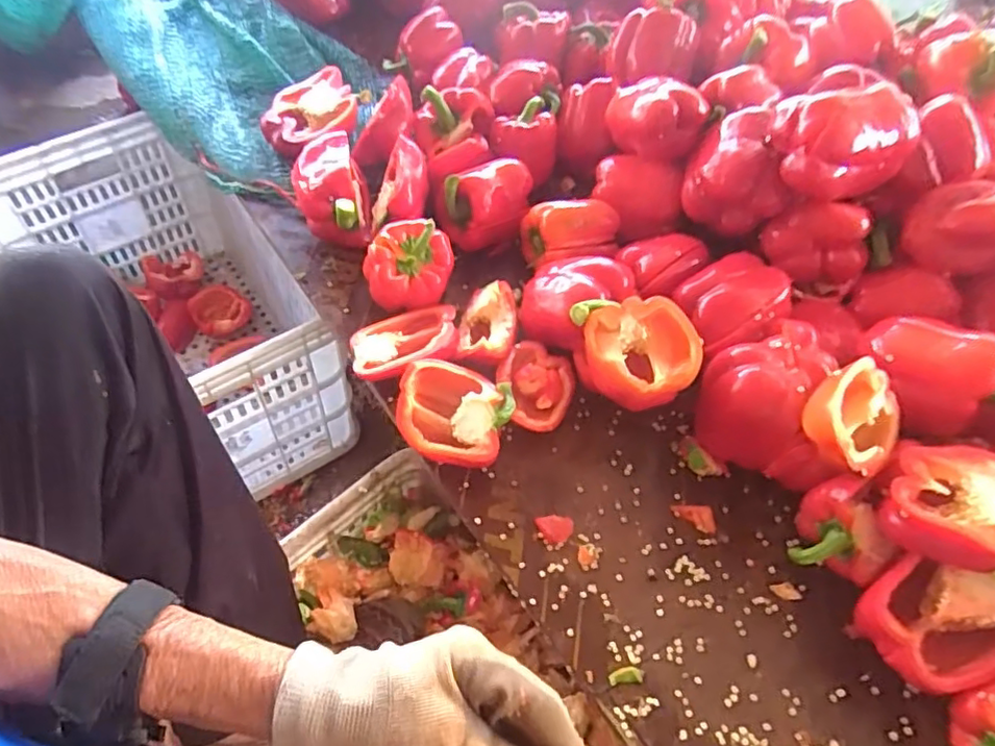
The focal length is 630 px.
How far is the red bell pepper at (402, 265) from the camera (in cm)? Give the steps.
Endpoints: (408, 220), (408, 310)
True span ≈ 8.3 cm
Span in pixels = 310 - 220 = 90 px
Depth = focal length · true span / span in pixels = 630 · 8.3 / 90 = 58.1 cm
